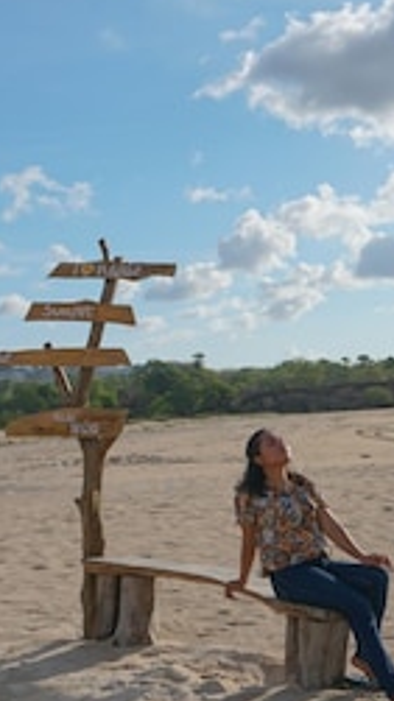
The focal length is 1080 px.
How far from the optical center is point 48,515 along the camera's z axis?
1470 cm

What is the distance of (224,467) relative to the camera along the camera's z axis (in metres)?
21.8

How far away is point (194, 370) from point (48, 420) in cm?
5629

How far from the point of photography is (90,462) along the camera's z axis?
25.8 feet

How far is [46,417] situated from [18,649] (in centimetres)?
157

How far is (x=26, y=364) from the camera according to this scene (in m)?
7.31

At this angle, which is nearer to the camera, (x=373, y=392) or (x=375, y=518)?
(x=375, y=518)

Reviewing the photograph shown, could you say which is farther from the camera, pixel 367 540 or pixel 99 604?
pixel 367 540

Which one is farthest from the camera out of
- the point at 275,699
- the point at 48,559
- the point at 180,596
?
the point at 48,559

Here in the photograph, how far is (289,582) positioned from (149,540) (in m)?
5.65

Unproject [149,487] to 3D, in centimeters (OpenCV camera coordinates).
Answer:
(-76, 227, 1792)

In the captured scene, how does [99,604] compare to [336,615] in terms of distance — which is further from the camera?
[99,604]

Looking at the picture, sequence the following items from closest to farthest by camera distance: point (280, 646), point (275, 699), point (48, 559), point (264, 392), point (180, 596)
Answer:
point (275, 699) → point (280, 646) → point (180, 596) → point (48, 559) → point (264, 392)

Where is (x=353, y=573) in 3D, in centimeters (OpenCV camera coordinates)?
(93, 134, 641)

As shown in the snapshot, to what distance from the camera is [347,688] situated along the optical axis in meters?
6.27

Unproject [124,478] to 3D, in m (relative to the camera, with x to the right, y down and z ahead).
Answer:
(-1.34, 2.44, 20.47)

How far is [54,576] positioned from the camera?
10.3 metres

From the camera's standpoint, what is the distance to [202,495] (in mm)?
16040

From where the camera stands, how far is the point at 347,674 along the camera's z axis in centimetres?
685

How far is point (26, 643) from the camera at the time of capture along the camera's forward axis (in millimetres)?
7664

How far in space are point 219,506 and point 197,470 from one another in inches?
269

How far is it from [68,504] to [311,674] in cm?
993

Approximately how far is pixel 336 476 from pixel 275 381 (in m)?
60.1
